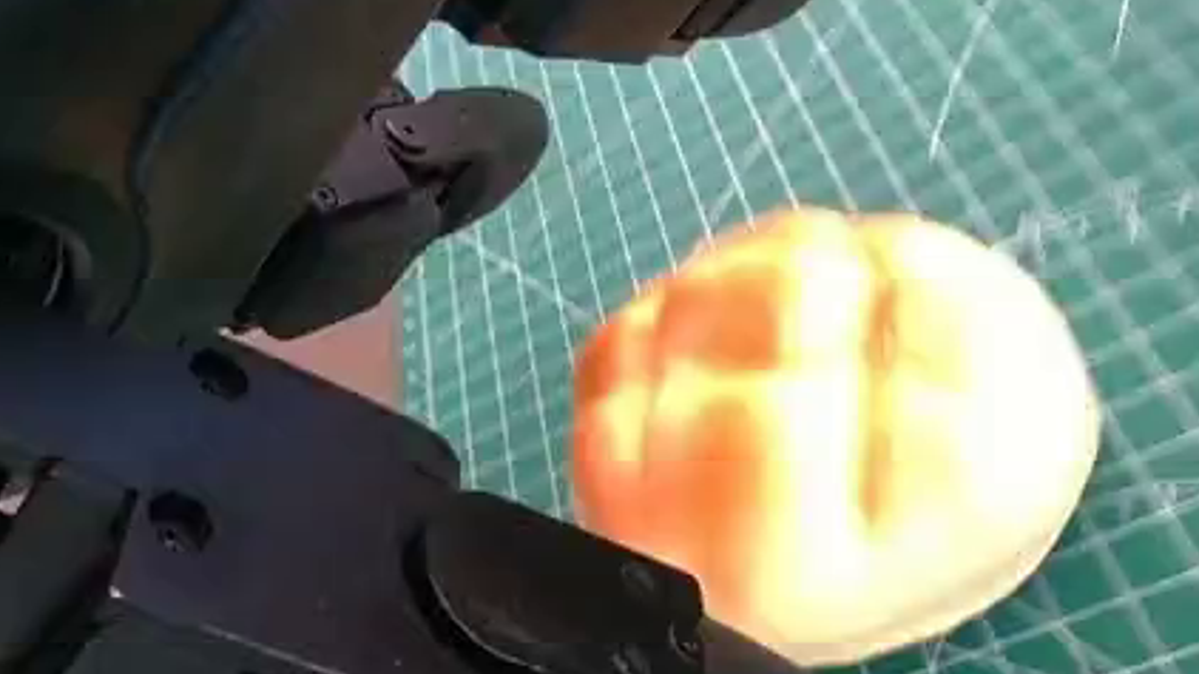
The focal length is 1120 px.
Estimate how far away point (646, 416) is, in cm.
16.5
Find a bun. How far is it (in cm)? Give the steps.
Position in the image: (839, 436)
Edges: (645, 282), (1038, 562)
Span in the image = sqrt((1038 - 645)^2 + (562 - 282)^2) = 483 px
Physical span: about 6.9 cm
Distance from the camera = focal length * physical span / span in the image = 1120 * 6.9 / 483 = 16.0 cm
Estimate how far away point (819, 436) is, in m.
0.150
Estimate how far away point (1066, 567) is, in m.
0.161
